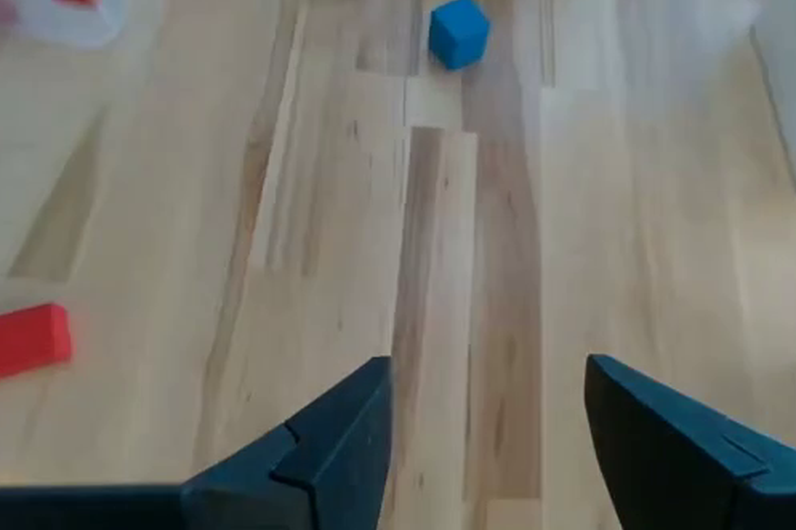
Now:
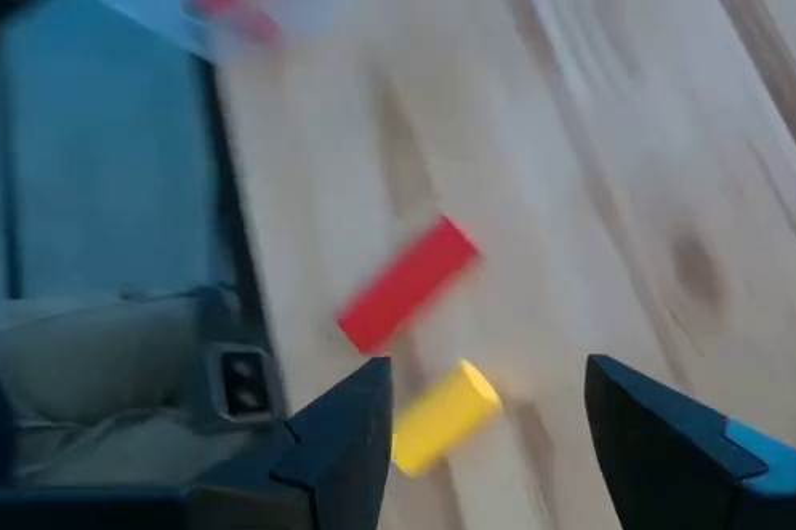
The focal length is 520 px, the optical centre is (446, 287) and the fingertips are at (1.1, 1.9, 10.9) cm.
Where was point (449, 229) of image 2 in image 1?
[54, 315]
